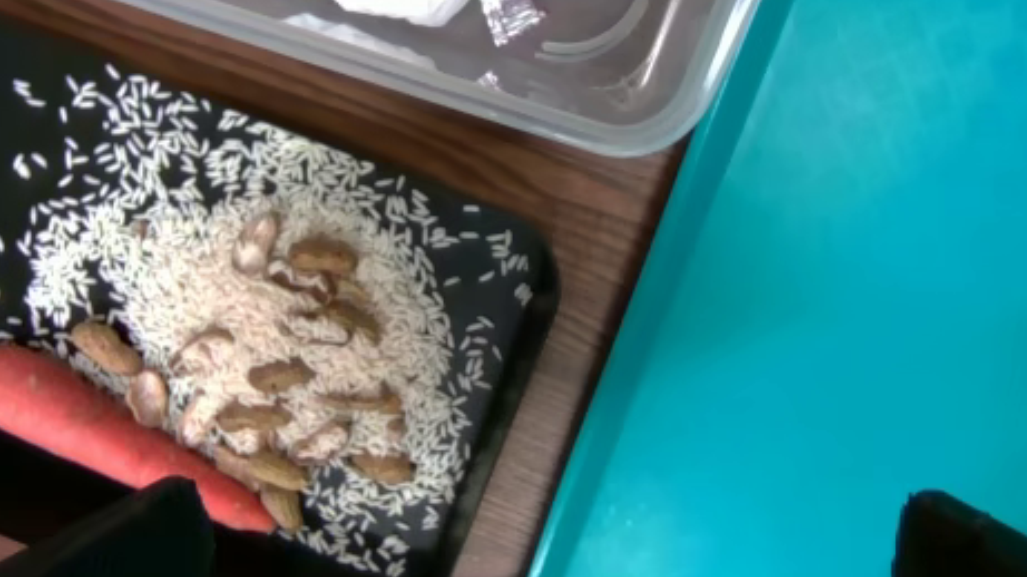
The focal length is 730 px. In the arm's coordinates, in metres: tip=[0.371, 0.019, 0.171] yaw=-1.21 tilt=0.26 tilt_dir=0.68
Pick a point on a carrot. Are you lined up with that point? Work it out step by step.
Carrot: pixel (30, 395)
Going straight down, the gripper lands at: (593, 256)
Offset right in the image ~ -0.216 m
Offset up in the image ~ -0.057 m
Image right, in the arm's axes = (cos(yaw), sin(yaw)) = (cos(-1.21), sin(-1.21)) = (0.353, -0.936)
Image up, in the arm's axes = (-sin(yaw), cos(yaw)) = (0.936, 0.353)
Move = offset right * image right + offset up * image up = -0.216 * (0.353, -0.936) + (-0.057) * (0.936, 0.353) = (-0.130, 0.182) m
Goal = tip + move = (0.371, 0.019) + (-0.130, 0.182) = (0.241, 0.201) m
Distance to move = sqrt((-0.130)**2 + 0.182**2) = 0.224 m
Lined up (within 0.02 m)? 0.224 >= 0.02, so no
